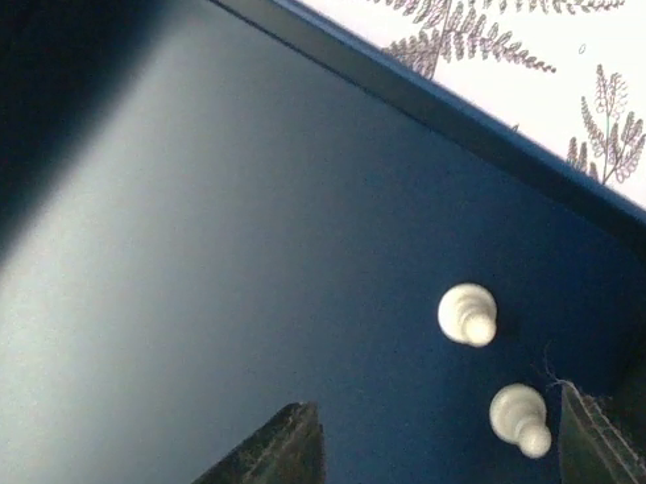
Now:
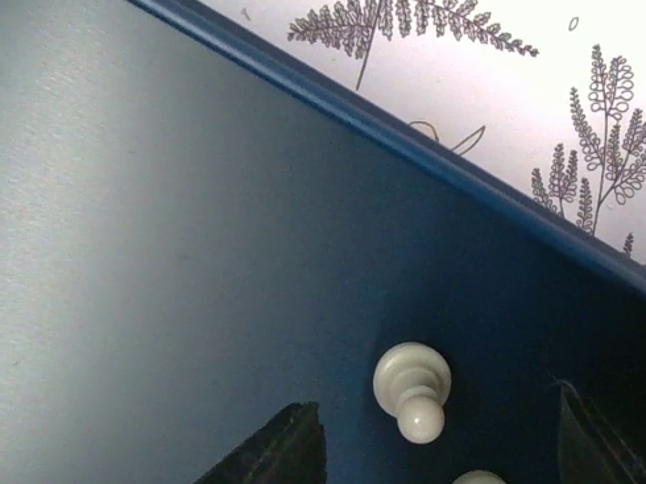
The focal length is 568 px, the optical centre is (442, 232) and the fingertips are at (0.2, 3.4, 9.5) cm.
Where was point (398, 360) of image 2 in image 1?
[457, 295]
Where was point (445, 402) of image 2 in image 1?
[495, 319]
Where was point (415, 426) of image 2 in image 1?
[474, 334]
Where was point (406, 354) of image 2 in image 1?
[463, 290]
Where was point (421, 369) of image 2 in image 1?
[474, 300]
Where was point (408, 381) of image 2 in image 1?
[465, 308]
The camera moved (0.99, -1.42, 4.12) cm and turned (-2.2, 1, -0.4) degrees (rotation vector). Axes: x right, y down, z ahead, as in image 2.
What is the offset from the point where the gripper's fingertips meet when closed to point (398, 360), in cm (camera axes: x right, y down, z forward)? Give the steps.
In image 1: (457, 295)
Lens distortion: small
With the camera's turn undone = (457, 295) rotated by (2.2, -1, 0.4) degrees = (447, 273)
Disparity in y = 273 - 360 = -87 px
Pixels from centre = 273 - 232 = 41 px
Depth = (focal length · move down - pixels from centre · move ahead) / disparity = (568 · (-1.42) - 41 · 4.12) / (-87) = (-806.56 - 168.92) / (-87) = -975.48 / (-87) = 11.2 cm
Right of the camera = (x - centre x) · depth / focal length = (398 - 442) · 11.2 / 568 = -0.9 cm
Down from the camera = (y - centre y) · depth / focal length = (360 - 232) · 11.2 / 568 = 2.5 cm
From the fingertips = (right, down, depth) - fingertips = (-0.9, 2.5, 11.2) - (0.2, 3.4, 9.5) = (-1.1, -0.9, 1.7) cm
Would closing now pinch that exact spot? no
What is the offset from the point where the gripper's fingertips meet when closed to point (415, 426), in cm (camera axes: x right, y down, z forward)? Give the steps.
In image 1: (474, 334)
Lens distortion: small
With the camera's turn undone = (474, 334) rotated by (2.2, -1, 0.4) degrees = (463, 312)
Disparity in y = 312 - 426 = -114 px
Pixels from centre = 312 - 232 = 80 px
Depth = (focal length · move down - pixels from centre · move ahead) / disparity = (568 · (-1.42) - 80 · 4.12) / (-114) = (-806.56 - 329.6) / (-114) = -1136.16 / (-114) = 10.0 cm
Right of the camera = (x - centre x) · depth / focal length = (415 - 442) · 10.0 / 568 = -0.5 cm
Down from the camera = (y - centre y) · depth / focal length = (426 - 232) · 10.0 / 568 = 3.4 cm
From the fingertips = (right, down, depth) - fingertips = (-0.5, 3.4, 10.0) - (0.2, 3.4, 9.5) = (-0.7, 0.0, 0.5) cm
Would closing now pinch that exact spot? yes
